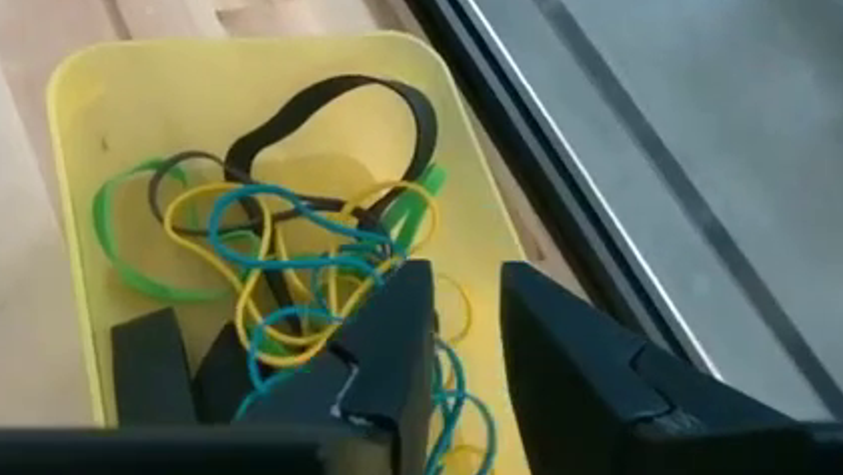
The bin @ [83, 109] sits 14.2 centimeters from the gripper's fingertips.
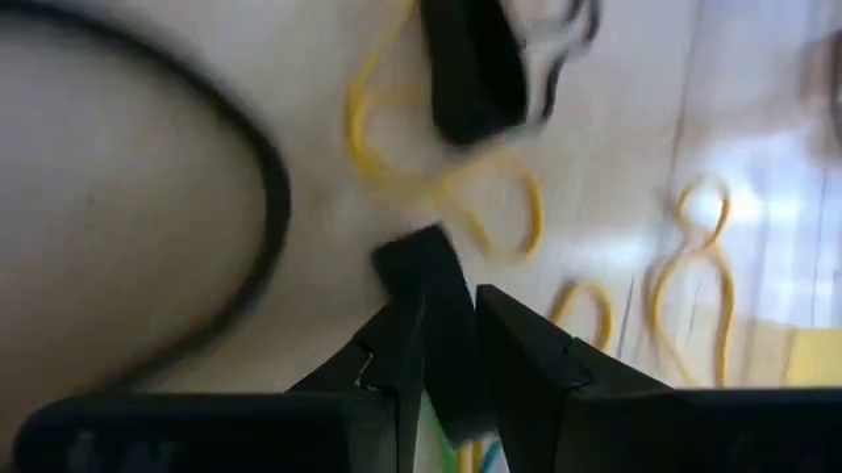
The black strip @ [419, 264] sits 1.5 centimeters from the gripper's fingertips.
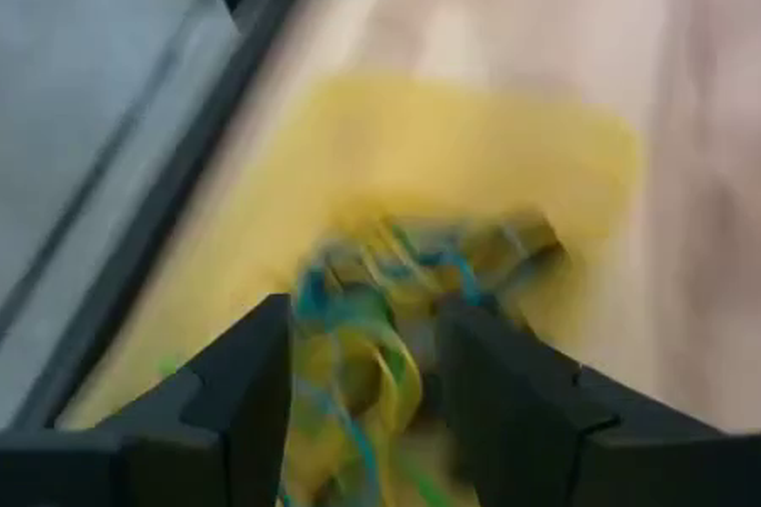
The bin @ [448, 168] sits 13.2 centimeters from the gripper's fingertips.
